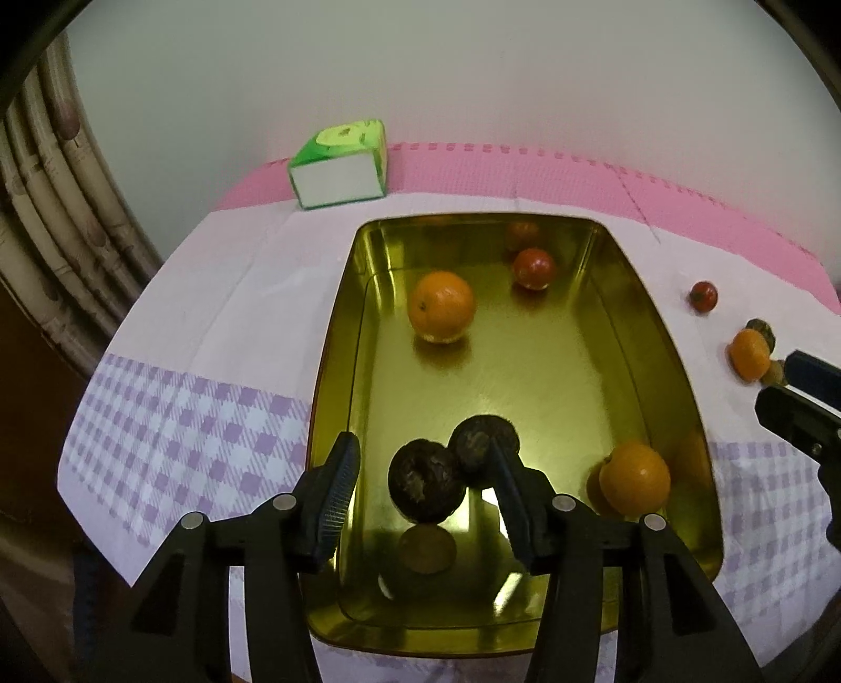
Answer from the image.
Quick check: width of the orange citrus located at 442,302?

3.8 centimetres

Guess how far the small round red tomato located at 535,269 is from the lens.

20.4 centimetres

